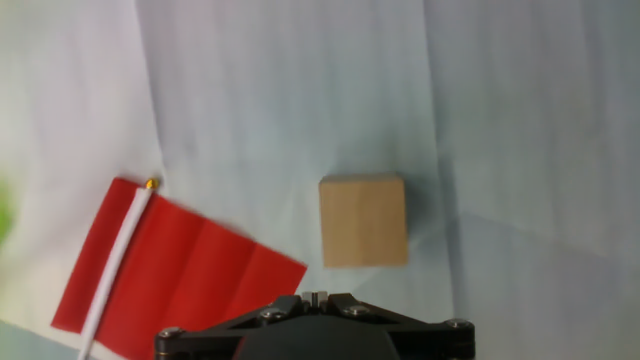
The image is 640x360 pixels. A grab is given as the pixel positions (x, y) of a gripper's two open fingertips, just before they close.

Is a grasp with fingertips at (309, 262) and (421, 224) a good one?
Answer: Yes

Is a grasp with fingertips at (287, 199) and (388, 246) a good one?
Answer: No

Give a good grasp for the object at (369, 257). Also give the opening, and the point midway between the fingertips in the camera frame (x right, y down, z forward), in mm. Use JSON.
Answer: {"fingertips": [[308, 219], [416, 213]], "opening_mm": 80, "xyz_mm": [29, 30, 335]}

